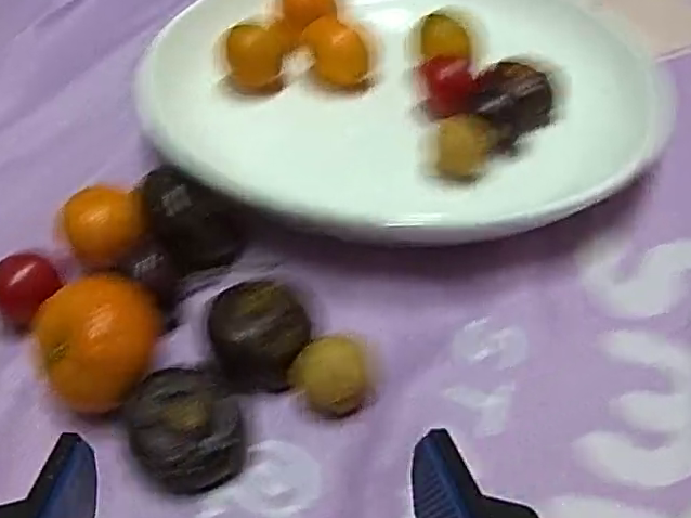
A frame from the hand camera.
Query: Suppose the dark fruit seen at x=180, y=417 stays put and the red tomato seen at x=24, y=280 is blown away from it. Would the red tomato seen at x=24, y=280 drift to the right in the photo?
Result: No.
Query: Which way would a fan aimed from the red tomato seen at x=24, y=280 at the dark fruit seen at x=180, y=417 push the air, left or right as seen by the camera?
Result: Right.
